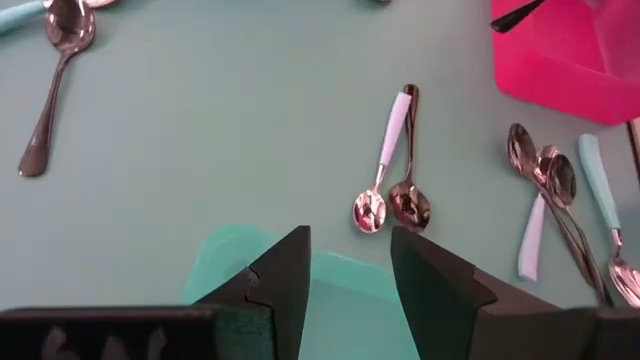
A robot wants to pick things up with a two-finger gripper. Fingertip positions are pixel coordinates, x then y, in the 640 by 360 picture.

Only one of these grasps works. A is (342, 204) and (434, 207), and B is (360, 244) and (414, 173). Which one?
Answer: A

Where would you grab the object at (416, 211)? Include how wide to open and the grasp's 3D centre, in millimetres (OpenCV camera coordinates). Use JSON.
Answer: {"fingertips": [[347, 194], [433, 220]], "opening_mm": 82, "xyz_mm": [61, 22, 288]}

